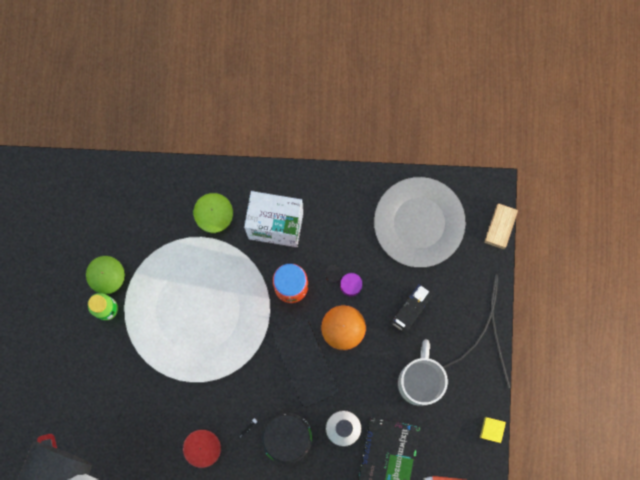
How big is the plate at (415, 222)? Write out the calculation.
True size: about 16.7 cm
Edges: (374, 222), (464, 222)
Apparent size = 464 - 374 = 90 px
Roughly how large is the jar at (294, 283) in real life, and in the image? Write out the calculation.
True size: about 6.0 cm
Edges: (273, 283), (307, 283)
Apparent size = 307 - 273 = 34 px
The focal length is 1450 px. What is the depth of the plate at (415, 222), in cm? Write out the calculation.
Distance = focal length * true size / apparent size = 1450 * 16.7 / 90 = 269.1 cm
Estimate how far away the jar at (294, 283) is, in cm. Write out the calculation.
Distance = focal length * true size / apparent size = 1450 * 6.0 / 34 = 255.9 cm
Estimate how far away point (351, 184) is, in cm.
271.9
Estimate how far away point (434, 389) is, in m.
2.665
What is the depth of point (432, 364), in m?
2.620
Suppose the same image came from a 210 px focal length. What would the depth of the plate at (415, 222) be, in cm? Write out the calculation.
Distance = focal length * true size / apparent size = 210 * 16.7 / 90 = 39.0 cm
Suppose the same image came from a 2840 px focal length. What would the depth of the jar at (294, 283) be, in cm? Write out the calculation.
Distance = focal length * true size / apparent size = 2840 * 6.0 / 34 = 501.2 cm
